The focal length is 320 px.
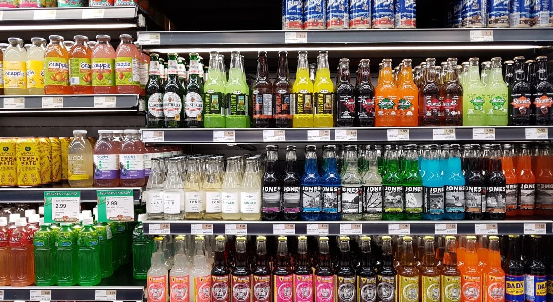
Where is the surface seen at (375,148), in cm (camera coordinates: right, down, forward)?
(65, -2, 212)

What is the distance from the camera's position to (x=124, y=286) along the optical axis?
6.97ft

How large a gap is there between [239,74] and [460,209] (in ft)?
5.42

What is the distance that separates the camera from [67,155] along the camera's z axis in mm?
2342

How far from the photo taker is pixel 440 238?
85.1 inches

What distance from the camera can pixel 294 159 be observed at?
2064mm

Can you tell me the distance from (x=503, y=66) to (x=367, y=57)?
104 centimetres

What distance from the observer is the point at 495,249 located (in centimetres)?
205

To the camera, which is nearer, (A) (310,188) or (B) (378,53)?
(A) (310,188)

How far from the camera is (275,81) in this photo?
2.19 meters

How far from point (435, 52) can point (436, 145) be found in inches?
30.1

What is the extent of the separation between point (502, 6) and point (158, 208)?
8.27 ft

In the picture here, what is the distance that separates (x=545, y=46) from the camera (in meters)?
2.27

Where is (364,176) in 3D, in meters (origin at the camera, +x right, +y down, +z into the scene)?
(0.59, 0.17, 2.15)

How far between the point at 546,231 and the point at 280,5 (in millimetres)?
2405

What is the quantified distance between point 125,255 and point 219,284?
99cm

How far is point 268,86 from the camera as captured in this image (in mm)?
2113

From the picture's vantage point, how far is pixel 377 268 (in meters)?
2.07

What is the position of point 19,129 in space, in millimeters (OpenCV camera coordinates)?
(-2335, -198, 2939)
